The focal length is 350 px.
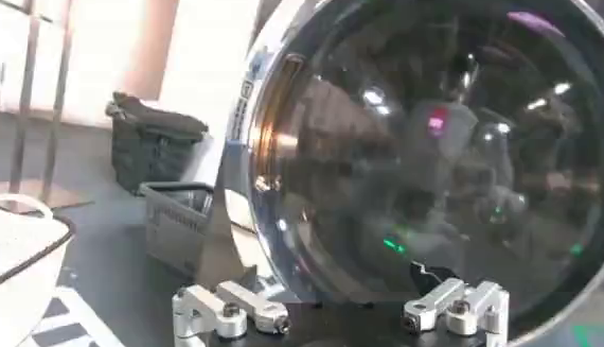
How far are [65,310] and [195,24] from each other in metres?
1.64

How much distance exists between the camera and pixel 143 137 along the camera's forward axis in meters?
1.65

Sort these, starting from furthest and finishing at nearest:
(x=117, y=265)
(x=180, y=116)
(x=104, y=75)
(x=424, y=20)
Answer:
(x=104, y=75)
(x=180, y=116)
(x=117, y=265)
(x=424, y=20)

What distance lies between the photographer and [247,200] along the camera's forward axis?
494 mm

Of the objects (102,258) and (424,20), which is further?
(102,258)

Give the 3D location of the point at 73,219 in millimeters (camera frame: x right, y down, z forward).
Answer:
(-830, 166, 1304)

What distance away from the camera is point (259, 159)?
509 mm

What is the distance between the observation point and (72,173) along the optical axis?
185.3 centimetres

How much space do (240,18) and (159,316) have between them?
142.7 centimetres

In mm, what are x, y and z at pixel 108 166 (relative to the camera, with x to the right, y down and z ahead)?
(-1183, -44, 2204)

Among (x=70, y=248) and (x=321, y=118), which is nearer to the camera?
(x=321, y=118)

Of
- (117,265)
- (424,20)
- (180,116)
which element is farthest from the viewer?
(180,116)

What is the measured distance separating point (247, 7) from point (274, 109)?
1436 millimetres

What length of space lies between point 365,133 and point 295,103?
11.4cm

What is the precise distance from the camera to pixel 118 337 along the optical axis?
770mm

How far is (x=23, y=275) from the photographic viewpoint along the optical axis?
581 millimetres

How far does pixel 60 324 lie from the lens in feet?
2.51

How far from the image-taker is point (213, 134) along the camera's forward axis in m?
1.86

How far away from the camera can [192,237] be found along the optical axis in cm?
106.1

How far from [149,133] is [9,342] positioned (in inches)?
44.91

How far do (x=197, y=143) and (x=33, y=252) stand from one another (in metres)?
1.10

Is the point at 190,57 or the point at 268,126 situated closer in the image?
the point at 268,126

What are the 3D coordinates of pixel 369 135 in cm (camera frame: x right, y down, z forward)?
(10.3, -5.8, 53.2)
